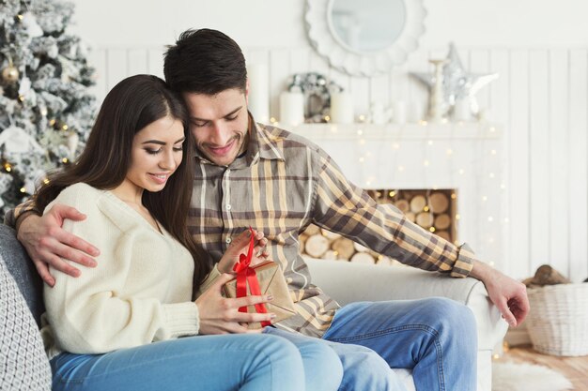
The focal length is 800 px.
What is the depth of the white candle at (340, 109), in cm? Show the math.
Endpoints: (342, 91), (341, 124)
Actual size ≈ 16.0 cm
Size in pixels = sqrt((342 - 341)^2 + (124 - 91)^2) = 33 px
Depth = focal length * actual size / size in pixels = 800 * 16.0 / 33 = 387.9 cm
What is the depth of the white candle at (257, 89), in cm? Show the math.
Endpoints: (257, 62), (259, 122)
Actual size ≈ 29.0 cm
Size in pixels = sqrt((259 - 257)^2 + (122 - 62)^2) = 60 px
Depth = focal length * actual size / size in pixels = 800 * 29.0 / 60 = 386.7 cm
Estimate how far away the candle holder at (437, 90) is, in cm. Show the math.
Endpoints: (438, 58), (437, 122)
Actual size ≈ 31.3 cm
Size in pixels = sqrt((438 - 437)^2 + (122 - 58)^2) = 64 px
Depth = focal length * actual size / size in pixels = 800 * 31.3 / 64 = 391.2 cm
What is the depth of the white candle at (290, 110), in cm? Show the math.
Endpoints: (291, 91), (292, 126)
Actual size ≈ 16.9 cm
Size in pixels = sqrt((292 - 291)^2 + (126 - 91)^2) = 35 px
Depth = focal length * actual size / size in pixels = 800 * 16.9 / 35 = 386.3 cm
